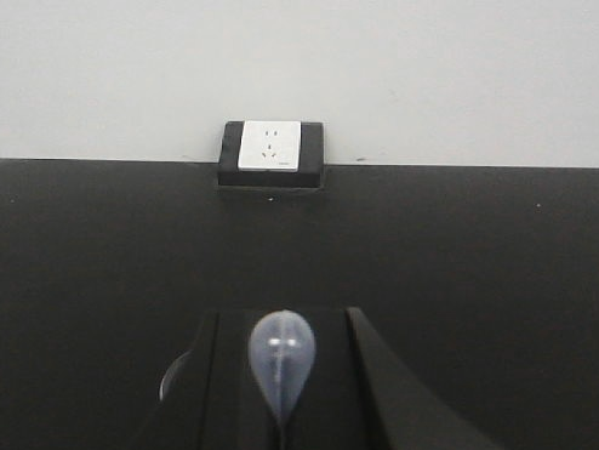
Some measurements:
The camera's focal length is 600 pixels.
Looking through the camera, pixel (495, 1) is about 76.2 centimetres away.
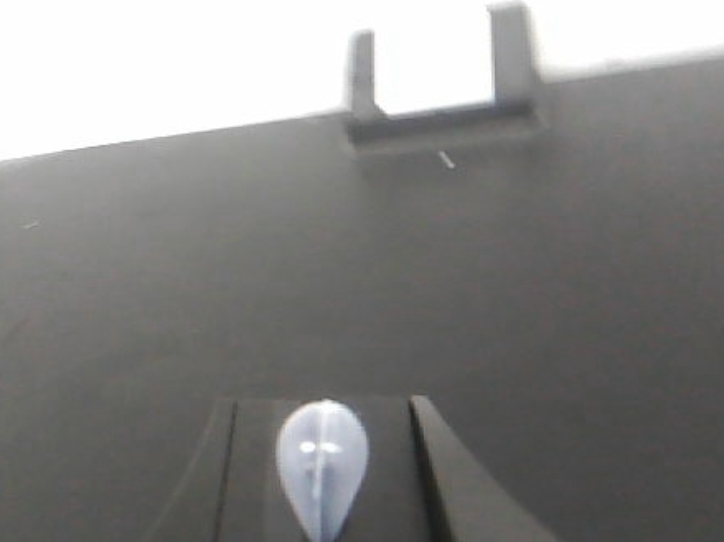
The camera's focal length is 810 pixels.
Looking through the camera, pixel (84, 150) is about 79.1 centimetres away.
